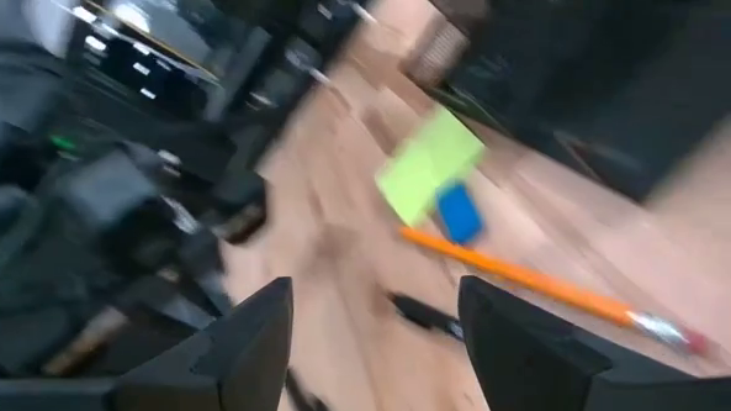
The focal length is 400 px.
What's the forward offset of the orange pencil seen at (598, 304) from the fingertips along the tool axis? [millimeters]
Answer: 45 millimeters
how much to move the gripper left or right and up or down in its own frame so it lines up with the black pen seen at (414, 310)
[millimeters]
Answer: right by 32 millimeters, down by 77 millimeters
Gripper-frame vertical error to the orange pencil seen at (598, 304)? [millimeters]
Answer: down by 32 millimeters
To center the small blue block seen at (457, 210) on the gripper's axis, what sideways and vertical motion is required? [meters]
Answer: right by 0.060 meters, down by 0.023 meters
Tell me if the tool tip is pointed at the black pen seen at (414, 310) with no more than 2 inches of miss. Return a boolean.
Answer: false
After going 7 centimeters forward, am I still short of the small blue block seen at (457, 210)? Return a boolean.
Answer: true
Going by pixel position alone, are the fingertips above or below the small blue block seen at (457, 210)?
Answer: below
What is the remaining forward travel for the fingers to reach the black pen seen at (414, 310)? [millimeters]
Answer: 111 millimeters
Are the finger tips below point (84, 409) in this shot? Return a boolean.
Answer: false
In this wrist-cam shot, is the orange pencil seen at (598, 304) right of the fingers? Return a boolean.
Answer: true
